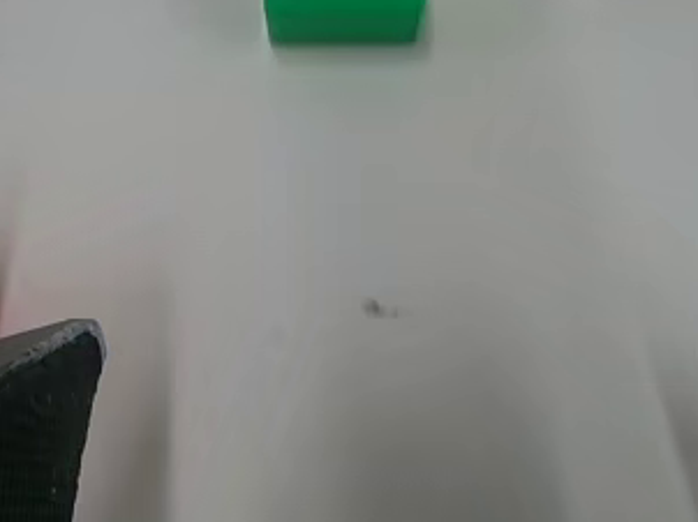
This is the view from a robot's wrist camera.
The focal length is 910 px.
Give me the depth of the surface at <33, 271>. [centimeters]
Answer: 14.3 cm
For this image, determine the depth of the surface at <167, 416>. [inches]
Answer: 5.1 in
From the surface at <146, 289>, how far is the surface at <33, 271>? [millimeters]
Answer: 19 mm
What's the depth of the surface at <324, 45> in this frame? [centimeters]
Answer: 18.3 cm
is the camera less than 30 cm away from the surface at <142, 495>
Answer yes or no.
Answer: yes
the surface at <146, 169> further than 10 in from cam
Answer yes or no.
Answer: no
